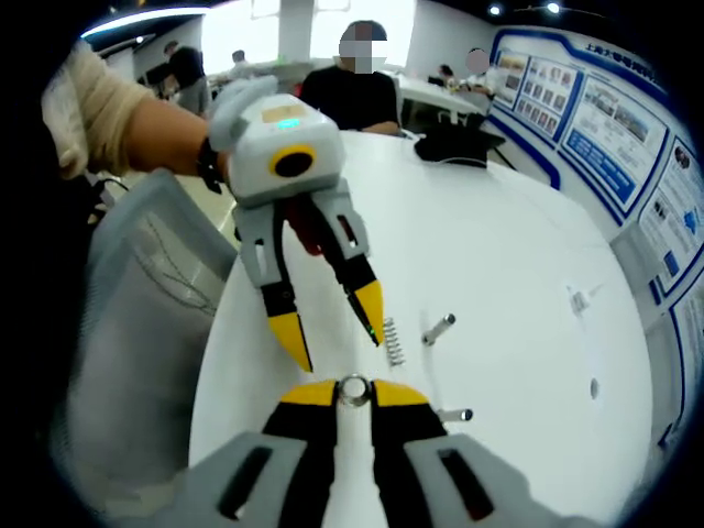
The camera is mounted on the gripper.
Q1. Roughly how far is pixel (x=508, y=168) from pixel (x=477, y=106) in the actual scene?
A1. Estimated: 174.6 cm.

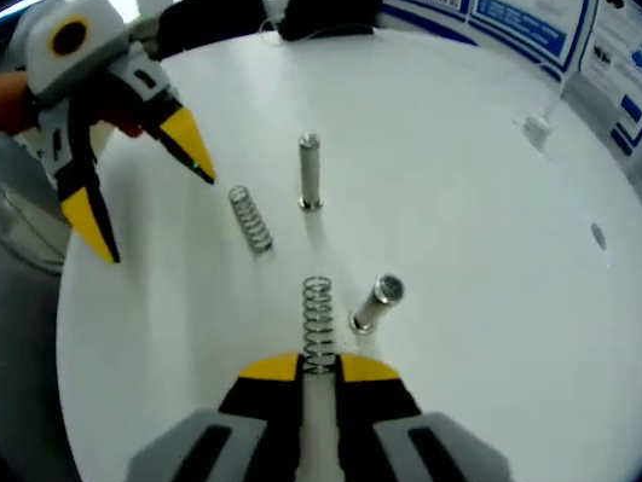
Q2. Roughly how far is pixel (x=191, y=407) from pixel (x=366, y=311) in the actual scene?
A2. Estimated: 11.5 cm.

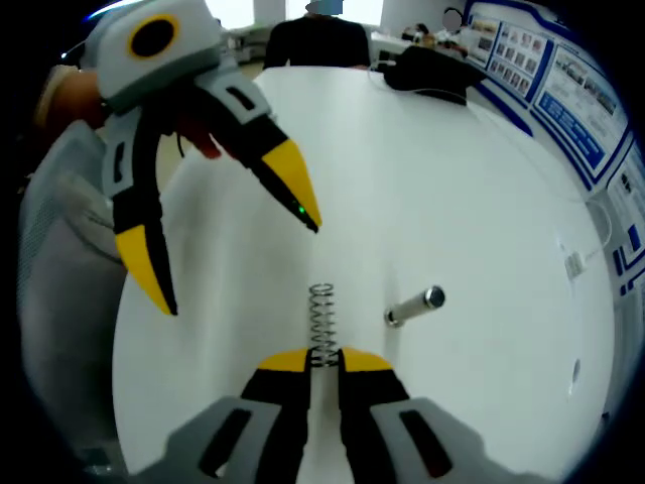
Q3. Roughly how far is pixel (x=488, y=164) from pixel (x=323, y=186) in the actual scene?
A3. Estimated: 26.9 cm.

